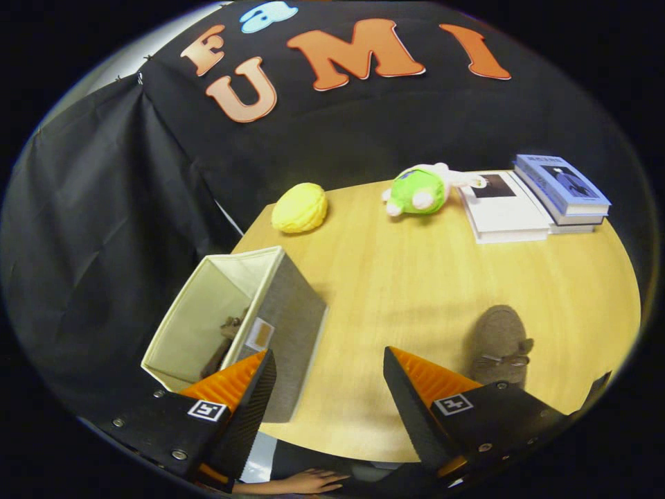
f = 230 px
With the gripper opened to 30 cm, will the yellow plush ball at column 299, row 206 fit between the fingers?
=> Yes.
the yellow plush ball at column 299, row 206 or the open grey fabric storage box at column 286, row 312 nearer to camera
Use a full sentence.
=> Weighing the yellow plush ball at column 299, row 206 against the open grey fabric storage box at column 286, row 312 for camera distance, the nearer is the open grey fabric storage box.
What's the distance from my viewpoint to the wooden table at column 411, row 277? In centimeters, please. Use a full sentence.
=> The wooden table at column 411, row 277 lies at roughly 38.8 cm from the camera.
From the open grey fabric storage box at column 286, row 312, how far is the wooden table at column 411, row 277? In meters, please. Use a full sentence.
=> Measured in 3D, the distance from the open grey fabric storage box at column 286, row 312 to the wooden table at column 411, row 277 is 0.231 m.
